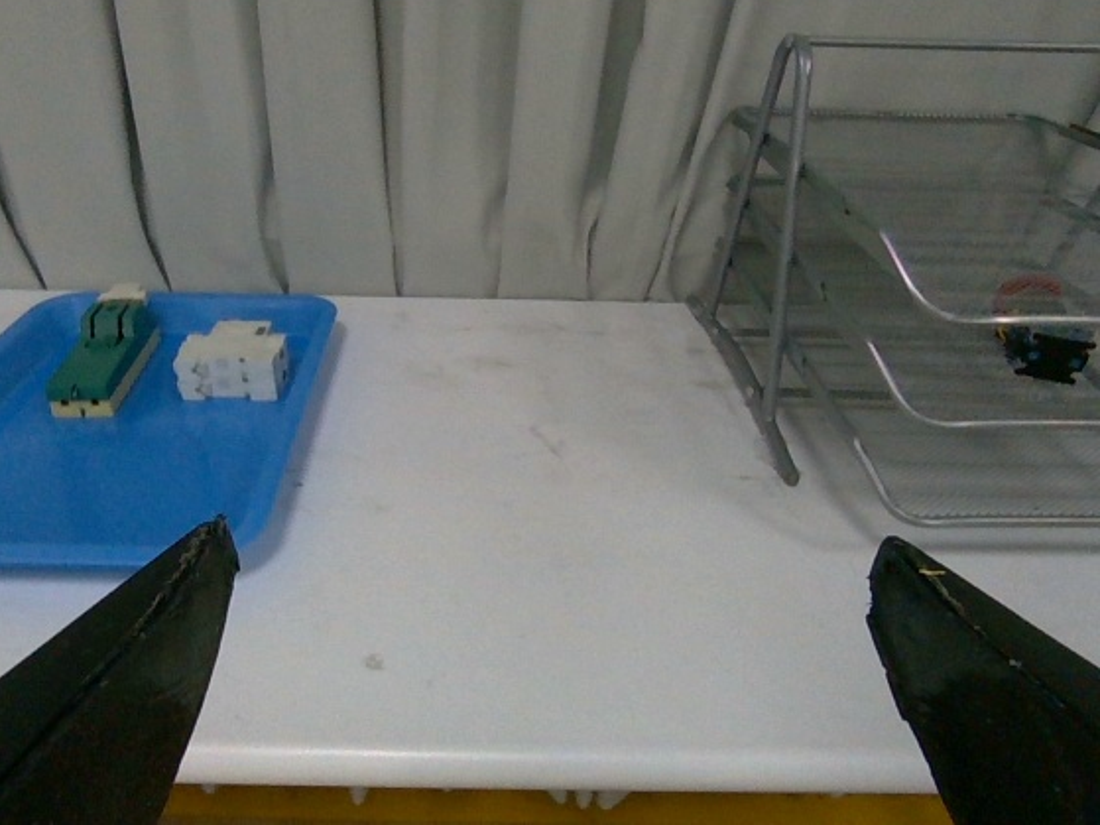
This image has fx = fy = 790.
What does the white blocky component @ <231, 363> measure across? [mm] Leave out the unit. 83
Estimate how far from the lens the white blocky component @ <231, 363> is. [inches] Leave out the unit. 22.9
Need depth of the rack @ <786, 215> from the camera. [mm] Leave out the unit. 522
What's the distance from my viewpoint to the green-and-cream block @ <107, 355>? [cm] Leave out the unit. 59.2
